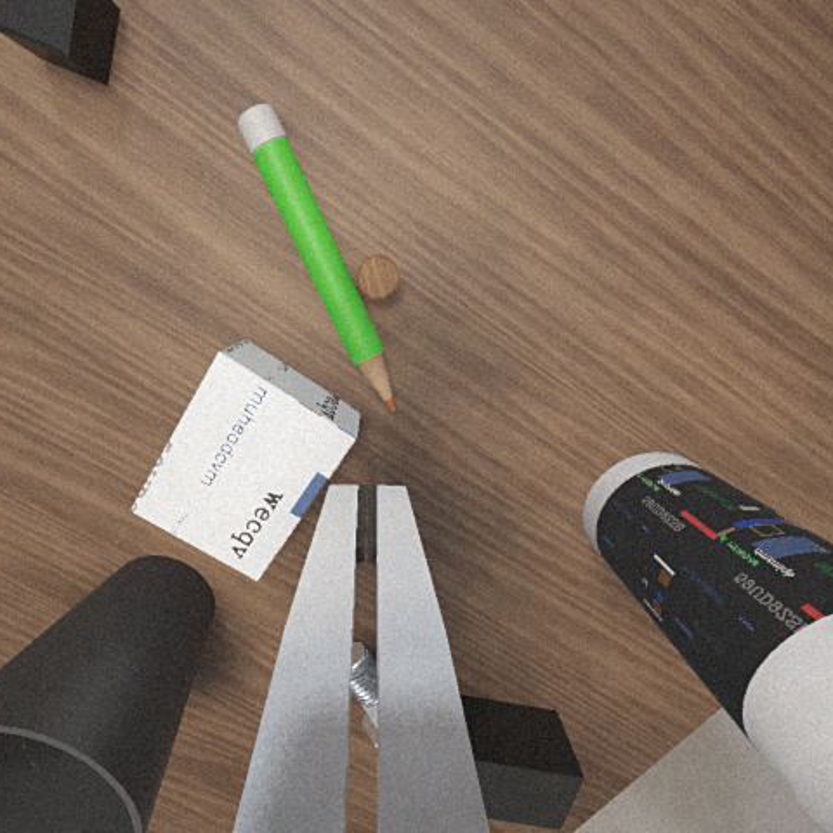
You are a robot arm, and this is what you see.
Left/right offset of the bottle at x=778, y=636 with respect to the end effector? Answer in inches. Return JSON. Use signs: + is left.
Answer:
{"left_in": -4.7}
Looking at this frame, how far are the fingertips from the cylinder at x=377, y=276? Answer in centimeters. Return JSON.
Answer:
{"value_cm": 10.4}
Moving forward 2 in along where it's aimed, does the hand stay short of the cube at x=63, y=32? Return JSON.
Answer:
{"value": true}
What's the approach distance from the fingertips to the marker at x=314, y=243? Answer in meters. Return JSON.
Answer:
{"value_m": 0.111}
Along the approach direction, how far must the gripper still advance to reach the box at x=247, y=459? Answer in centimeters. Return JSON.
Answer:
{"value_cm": 6.1}
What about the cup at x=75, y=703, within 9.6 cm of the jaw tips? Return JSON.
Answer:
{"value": false}
